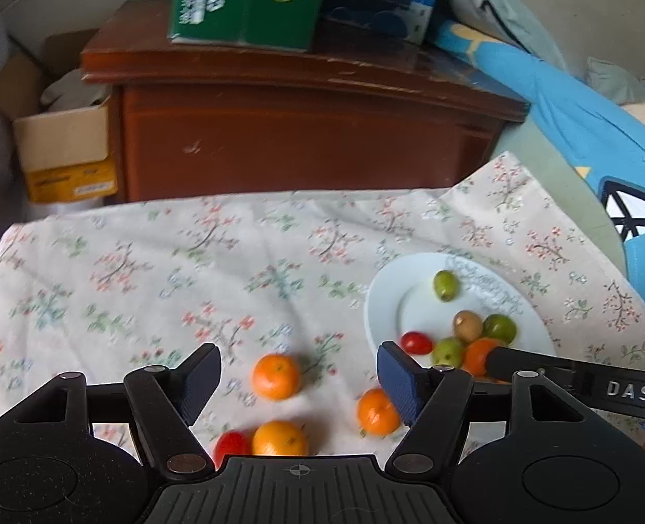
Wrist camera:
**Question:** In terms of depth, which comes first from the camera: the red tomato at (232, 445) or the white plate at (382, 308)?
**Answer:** red tomato

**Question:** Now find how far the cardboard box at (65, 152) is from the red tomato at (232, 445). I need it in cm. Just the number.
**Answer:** 39.4

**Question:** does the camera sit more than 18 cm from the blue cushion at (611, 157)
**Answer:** Yes

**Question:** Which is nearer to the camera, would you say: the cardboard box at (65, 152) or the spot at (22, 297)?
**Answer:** spot at (22, 297)

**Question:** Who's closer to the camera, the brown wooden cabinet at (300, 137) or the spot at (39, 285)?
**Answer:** spot at (39, 285)

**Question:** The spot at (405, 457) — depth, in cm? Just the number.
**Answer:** 6.3

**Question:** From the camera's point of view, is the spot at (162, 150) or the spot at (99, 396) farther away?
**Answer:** spot at (162, 150)

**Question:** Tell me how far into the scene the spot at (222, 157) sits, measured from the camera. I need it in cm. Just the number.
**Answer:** 34.9

